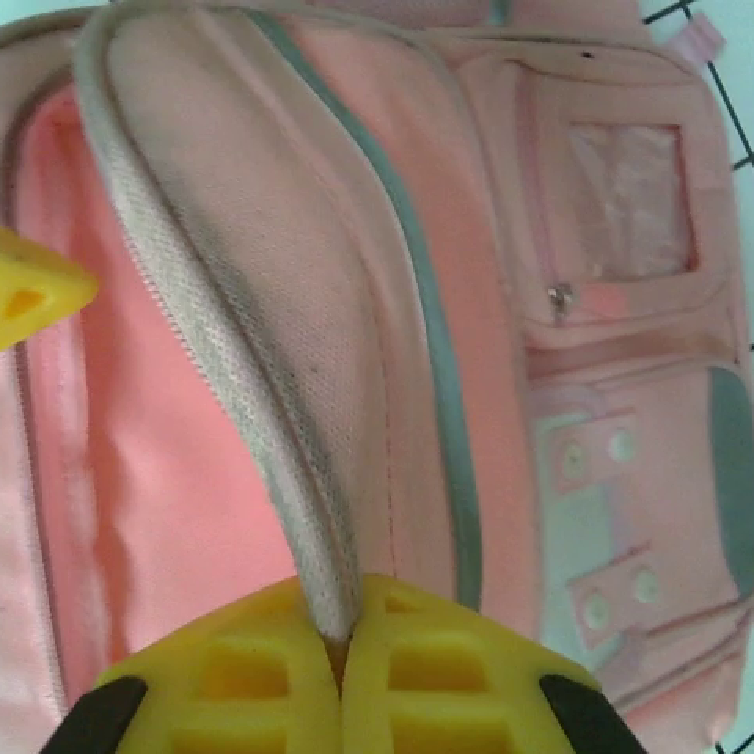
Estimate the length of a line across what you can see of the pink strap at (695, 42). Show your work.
True span: about 2.6 cm
Edge pixels: (682, 29), (712, 59)
Span in the image = sqrt((712 - 682)^2 + (59 - 29)^2) = 42 px
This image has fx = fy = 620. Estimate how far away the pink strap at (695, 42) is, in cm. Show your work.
Depth = focal length * true span / span in the image = 620 * 2.6 / 42 = 38.4 cm
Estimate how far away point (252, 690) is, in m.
0.072
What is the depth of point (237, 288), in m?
0.083
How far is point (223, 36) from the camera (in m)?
0.119
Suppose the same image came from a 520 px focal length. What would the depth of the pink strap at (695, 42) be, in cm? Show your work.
Depth = focal length * true span / span in the image = 520 * 2.6 / 42 = 32.2 cm
